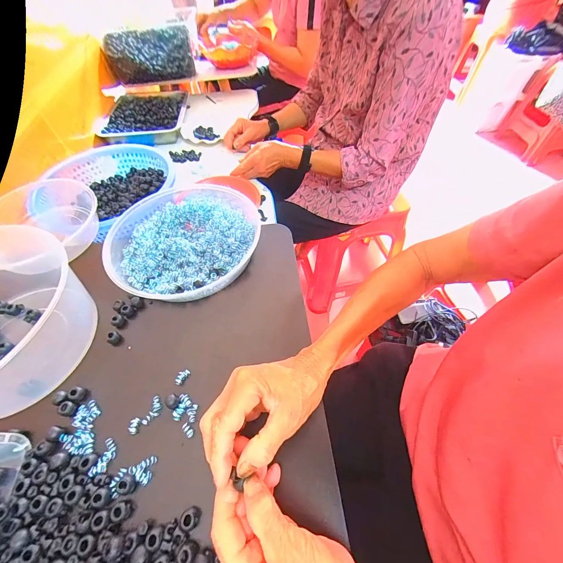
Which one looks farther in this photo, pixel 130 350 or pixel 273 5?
pixel 273 5

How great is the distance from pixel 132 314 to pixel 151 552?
0.252 metres

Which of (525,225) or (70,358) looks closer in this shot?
(525,225)

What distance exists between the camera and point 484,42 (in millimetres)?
1815

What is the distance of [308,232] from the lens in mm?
809

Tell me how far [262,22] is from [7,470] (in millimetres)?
2244

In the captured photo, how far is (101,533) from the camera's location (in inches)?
9.12

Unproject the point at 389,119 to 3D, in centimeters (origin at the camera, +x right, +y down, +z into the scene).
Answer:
(22.9, -34.5, 56.1)

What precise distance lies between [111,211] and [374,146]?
0.609 meters

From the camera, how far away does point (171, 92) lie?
3.214 ft

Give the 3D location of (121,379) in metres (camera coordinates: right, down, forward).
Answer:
(-0.191, 0.117, 0.315)

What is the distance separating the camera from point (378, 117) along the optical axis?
56.8 cm

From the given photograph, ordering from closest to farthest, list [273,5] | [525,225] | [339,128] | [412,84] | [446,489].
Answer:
1. [525,225]
2. [446,489]
3. [412,84]
4. [339,128]
5. [273,5]

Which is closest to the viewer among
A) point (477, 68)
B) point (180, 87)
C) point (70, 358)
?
point (70, 358)

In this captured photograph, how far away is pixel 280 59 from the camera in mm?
1084

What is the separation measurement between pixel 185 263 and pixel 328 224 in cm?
49.7

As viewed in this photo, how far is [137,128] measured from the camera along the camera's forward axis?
0.835 m

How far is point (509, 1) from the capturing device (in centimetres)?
164.0

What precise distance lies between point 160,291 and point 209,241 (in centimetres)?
10.6

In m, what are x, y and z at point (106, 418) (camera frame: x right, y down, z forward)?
(-0.191, 0.150, 0.288)

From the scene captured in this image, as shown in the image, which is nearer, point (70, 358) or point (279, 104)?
point (70, 358)

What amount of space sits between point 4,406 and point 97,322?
124 mm

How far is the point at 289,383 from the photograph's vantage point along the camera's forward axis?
235mm
